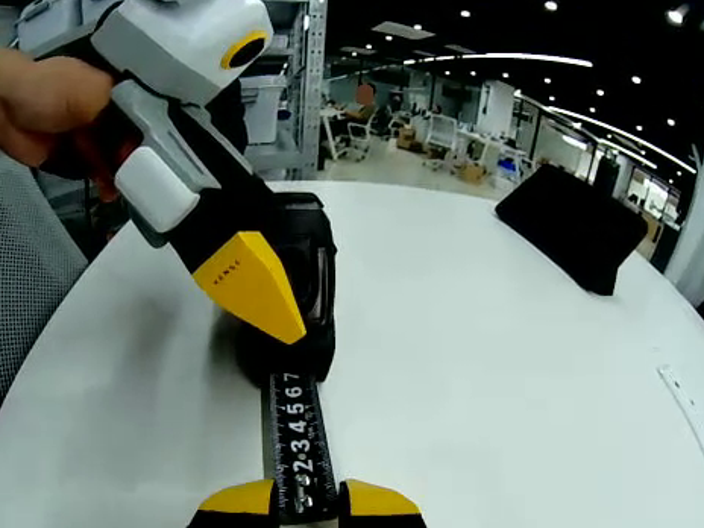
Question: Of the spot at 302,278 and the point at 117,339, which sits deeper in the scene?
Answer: Probably the point at 117,339.

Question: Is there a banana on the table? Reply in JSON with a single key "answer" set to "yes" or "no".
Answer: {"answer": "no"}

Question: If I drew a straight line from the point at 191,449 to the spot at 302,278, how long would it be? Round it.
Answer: It comes to 0.10m.

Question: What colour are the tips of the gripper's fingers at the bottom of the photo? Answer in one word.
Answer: Yellow

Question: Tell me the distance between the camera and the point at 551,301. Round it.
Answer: Close to 0.29m.

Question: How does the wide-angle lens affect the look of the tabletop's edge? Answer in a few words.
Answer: It looks curved

